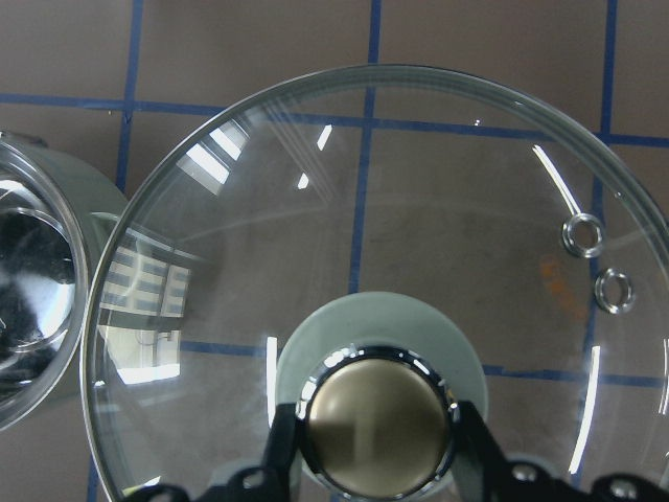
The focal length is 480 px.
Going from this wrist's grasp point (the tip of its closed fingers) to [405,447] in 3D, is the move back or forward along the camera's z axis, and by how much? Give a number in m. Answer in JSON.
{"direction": "back", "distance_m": 0.023}

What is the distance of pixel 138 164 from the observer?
0.48m

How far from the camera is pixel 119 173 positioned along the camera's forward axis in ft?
1.59

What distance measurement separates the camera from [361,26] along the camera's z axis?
48.3cm

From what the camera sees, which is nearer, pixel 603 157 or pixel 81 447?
pixel 603 157

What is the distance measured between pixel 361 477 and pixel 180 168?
14.4 centimetres

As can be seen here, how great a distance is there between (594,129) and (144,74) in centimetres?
45.2

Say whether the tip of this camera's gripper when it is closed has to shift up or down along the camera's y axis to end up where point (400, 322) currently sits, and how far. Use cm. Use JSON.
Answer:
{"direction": "up", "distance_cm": 3.5}

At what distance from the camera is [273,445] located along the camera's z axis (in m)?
0.13

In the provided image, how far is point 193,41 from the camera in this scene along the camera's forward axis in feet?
1.59

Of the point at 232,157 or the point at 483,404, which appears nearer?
the point at 483,404

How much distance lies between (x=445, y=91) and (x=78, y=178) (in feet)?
1.01

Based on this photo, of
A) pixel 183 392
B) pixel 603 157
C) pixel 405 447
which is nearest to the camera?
pixel 405 447

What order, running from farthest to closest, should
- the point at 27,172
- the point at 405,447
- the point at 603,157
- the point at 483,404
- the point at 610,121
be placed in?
the point at 610,121, the point at 27,172, the point at 603,157, the point at 483,404, the point at 405,447

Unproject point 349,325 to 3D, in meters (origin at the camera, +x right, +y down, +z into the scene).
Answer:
(0.003, 0.026, 0.162)

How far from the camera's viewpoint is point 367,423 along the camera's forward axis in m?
0.14

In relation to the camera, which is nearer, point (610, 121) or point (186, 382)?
point (186, 382)

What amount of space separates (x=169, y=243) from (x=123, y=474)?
0.10 m

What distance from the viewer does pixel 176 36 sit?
1.594 ft

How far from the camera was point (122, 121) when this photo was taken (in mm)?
485

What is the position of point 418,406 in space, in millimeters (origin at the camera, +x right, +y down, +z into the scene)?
(22, 45, 137)

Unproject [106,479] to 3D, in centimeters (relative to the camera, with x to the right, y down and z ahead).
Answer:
(-9.7, 9.6, 19.9)

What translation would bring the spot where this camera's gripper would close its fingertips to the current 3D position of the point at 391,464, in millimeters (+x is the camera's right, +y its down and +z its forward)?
(3, 1, -24)

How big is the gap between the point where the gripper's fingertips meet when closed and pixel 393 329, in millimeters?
33

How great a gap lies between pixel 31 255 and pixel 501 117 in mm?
432

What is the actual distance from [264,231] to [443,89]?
10.2 cm

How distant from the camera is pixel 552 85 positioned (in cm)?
48.1
